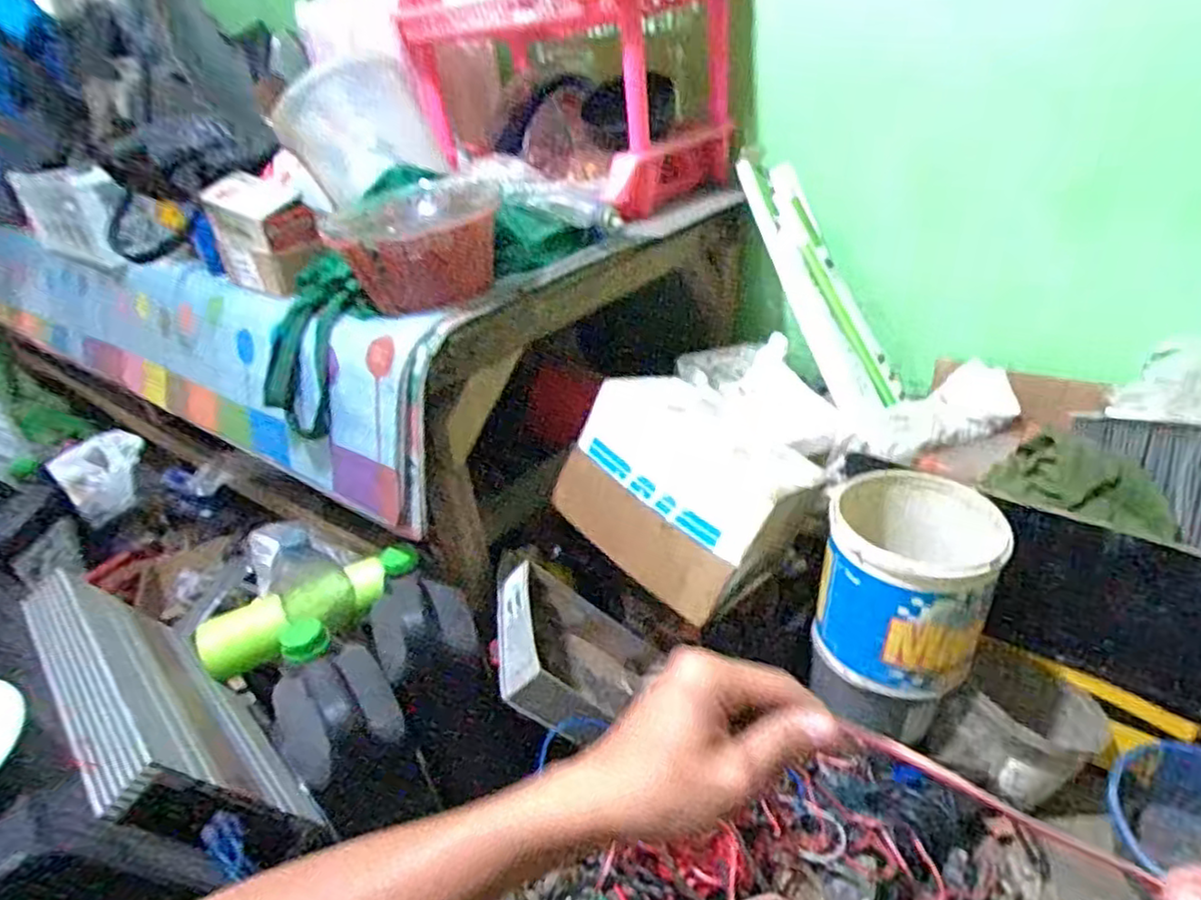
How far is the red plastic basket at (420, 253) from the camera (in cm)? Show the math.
Endpoints: (320, 234), (495, 234)
Real size ≈ 20.9 cm
Size in pixels = 495 - 320 = 175 px
Focal length ≈ 680 px
Distance from the camera = focal length × real size / size in pixels = 680 × 20.9 / 175 = 81.2 cm
